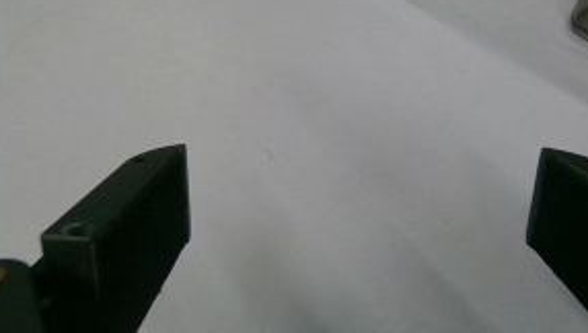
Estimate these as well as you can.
am i right that the surface at (x=297, y=237) is further from camera than the surface at (x=79, y=290)
(1) No
(2) Yes
2
Tell me how far into the scene the surface at (x=204, y=208) sits, measured from the camera.
(1) 149 mm
(2) 91 mm
(3) 242 mm
1
What distance is the surface at (x=109, y=46) from the camera at?
(1) 410 mm
(2) 200 mm
2
the camera and the surface at (x=186, y=255) less than 80 mm apart?
(1) Yes
(2) No
2
distance camera the surface at (x=75, y=157)
(1) 80 mm
(2) 167 mm
2
Is the surface at (x=31, y=214) less than 300 mm from the camera?
(1) Yes
(2) No
1
Estimate the distance that separates the surface at (x=75, y=157) and the surface at (x=186, y=255).
(1) 286 mm
(2) 134 mm
(3) 63 mm
3
